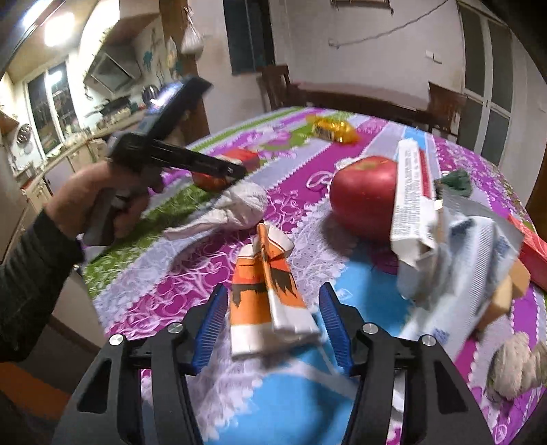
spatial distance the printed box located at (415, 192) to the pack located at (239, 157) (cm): 22.6
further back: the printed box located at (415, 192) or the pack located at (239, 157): pack
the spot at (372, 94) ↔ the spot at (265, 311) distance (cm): 130.5
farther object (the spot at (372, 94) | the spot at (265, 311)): spot at (372, 94)
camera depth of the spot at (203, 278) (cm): 16.4
